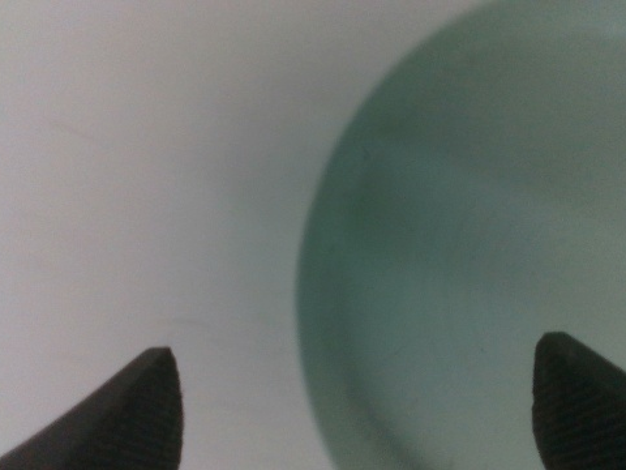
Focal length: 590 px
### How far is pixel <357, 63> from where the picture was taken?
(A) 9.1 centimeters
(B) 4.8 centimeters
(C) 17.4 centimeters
(C)

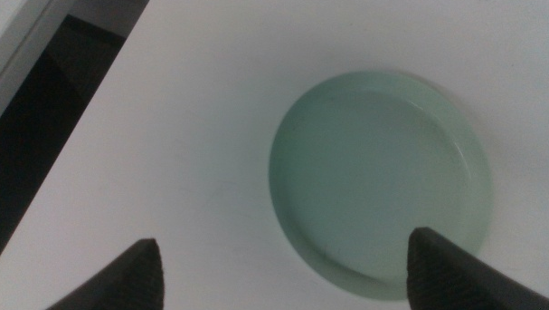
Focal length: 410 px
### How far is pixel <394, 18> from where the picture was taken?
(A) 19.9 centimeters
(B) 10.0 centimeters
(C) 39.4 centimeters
(C)

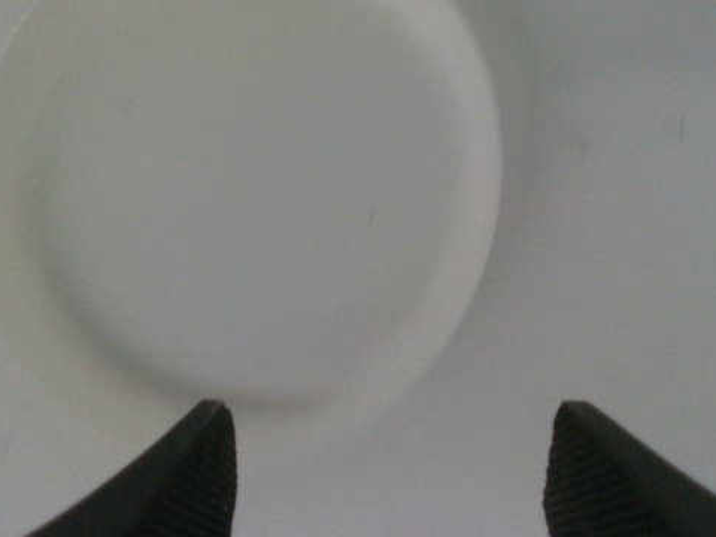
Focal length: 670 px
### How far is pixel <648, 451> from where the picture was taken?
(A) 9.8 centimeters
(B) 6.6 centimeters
(A)

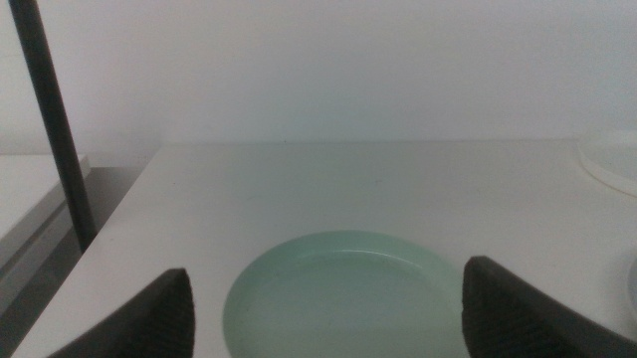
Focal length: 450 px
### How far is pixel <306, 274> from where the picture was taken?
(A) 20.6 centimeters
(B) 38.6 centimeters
(B)

